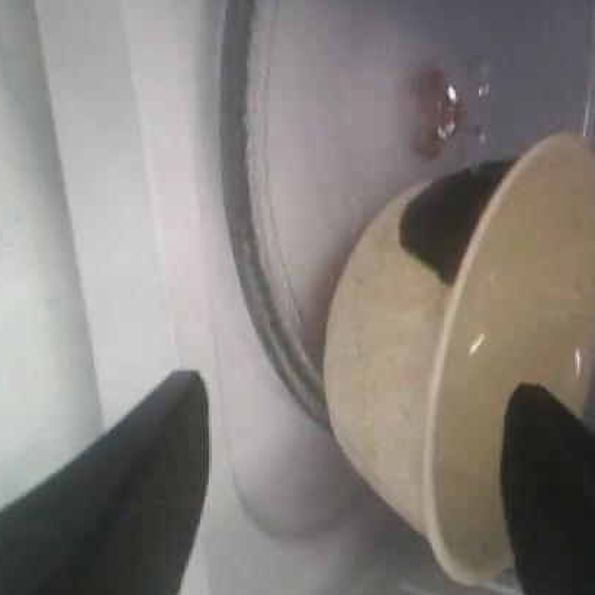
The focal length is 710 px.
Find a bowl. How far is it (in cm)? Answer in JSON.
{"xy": [411, 312], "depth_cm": 17.2}
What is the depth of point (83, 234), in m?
0.172
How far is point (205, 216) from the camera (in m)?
0.176
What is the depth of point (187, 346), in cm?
17.4
